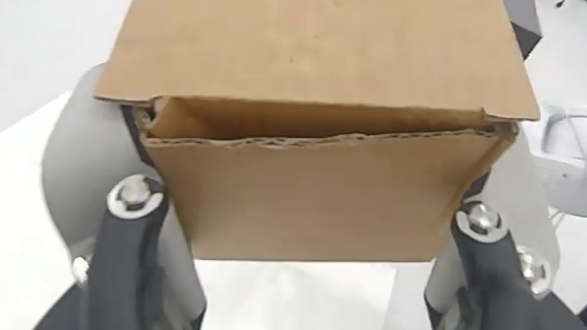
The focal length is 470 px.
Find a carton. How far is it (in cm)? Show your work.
Location: (317, 49)
Endpoints: (104, 68), (524, 68)
Size in pixels = 524 - 104 = 420 px
Physical size ~ 8.4 cm
Distance = focal length * physical size / size in pixels = 470 * 8.4 / 420 = 9.4 cm
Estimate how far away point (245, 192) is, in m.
0.106
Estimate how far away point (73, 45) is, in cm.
190.2
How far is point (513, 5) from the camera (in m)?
1.268
